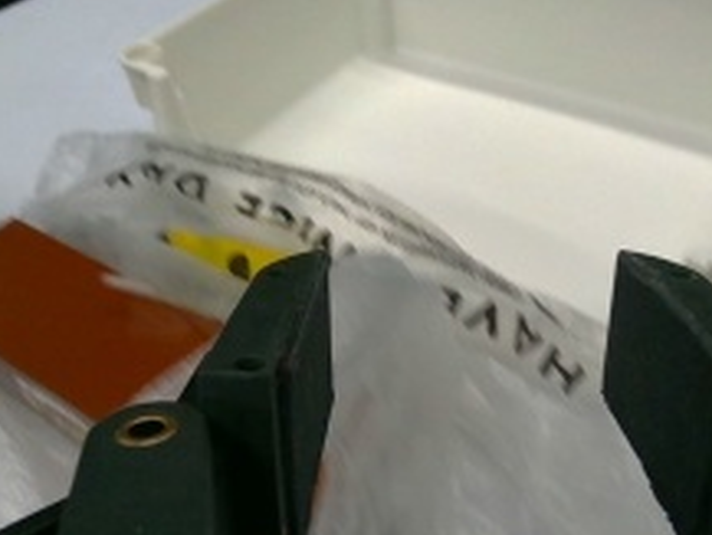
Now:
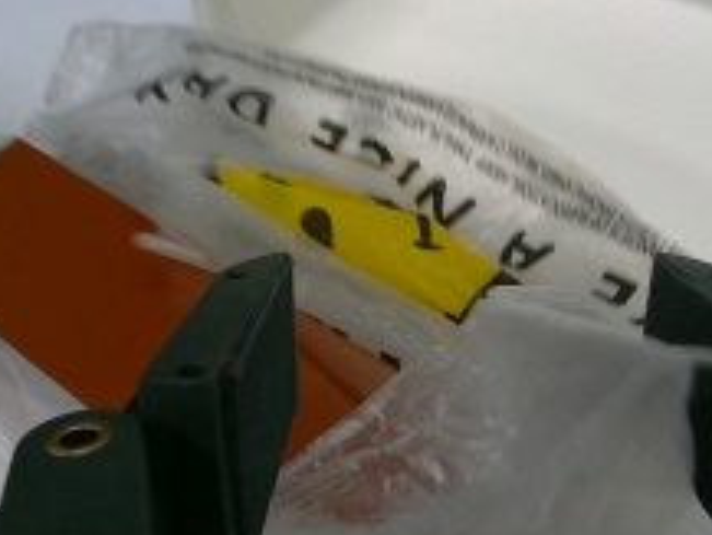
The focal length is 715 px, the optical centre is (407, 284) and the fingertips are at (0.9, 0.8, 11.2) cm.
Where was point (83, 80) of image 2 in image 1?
[66, 175]
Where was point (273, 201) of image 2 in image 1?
[209, 252]
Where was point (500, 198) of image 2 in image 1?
[371, 243]
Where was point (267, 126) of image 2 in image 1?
[204, 200]
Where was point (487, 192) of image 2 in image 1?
[361, 238]
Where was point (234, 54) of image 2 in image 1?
[181, 150]
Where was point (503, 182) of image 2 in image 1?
[373, 231]
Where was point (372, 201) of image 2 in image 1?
[280, 249]
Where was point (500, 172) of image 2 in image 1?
[370, 224]
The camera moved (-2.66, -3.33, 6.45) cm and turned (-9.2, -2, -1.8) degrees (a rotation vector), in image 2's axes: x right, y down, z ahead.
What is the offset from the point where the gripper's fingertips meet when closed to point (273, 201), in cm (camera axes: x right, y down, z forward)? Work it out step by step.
In image 1: (209, 252)
Lens distortion: small
Corrected for the turn = (209, 252) rotated by (9.2, 2, 1.8) degrees = (235, 130)
Disparity in y = 130 − 201 = -71 px
Pixels from centre = 130 − 284 = -154 px
Depth = (focal length × move down − pixels from centre × move ahead) ÷ disparity = (715 × (-3.33) − (-154) × 6.45) ÷ (-71) = (-2380.95 − (-993.3)) ÷ (-71) = -1387.65 ÷ (-71) = 19.5 cm
Right of the camera = (x − centre x) × depth ÷ focal length = (273 − 407) × 19.5 ÷ 715 = -3.7 cm
Down from the camera = (y − centre y) × depth ÷ focal length = (201 − 284) × 19.5 ÷ 715 = -2.3 cm
From the fingertips = (right, down, depth) − fingertips = (-3.7, -2.3, 19.5) − (0.9, 0.8, 11.2) = (-4.6, -3.1, 8.3) cm
Between the fingers? no
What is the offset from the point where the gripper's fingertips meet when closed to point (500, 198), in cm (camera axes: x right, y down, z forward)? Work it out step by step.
In image 1: (371, 243)
Lens distortion: small
Corrected for the turn = (371, 243) rotated by (9.2, 2, 1.8) degrees = (399, 125)
Disparity in x = 399 − 500 = -101 px
Pixels from centre = 399 − 407 = -8 px
Depth = (focal length × move right − pixels from centre × move ahead) ÷ disparity = (715 × (-2.66) − (-8) × 6.45) ÷ (-101) = (-1901.9 − (-51.6)) ÷ (-101) = -1850.3 ÷ (-101) = 18.3 cm
Right of the camera = (x − centre x) × depth ÷ focal length = (500 − 407) × 18.3 ÷ 715 = 2.4 cm
Down from the camera = (y − centre y) × depth ÷ focal length = (198 − 284) × 18.3 ÷ 715 = -2.2 cm
From the fingertips = (right, down, depth) − fingertips = (2.4, -2.2, 18.3) − (0.9, 0.8, 11.2) = (1.5, -3.0, 7.1) cm
Between the fingers? no
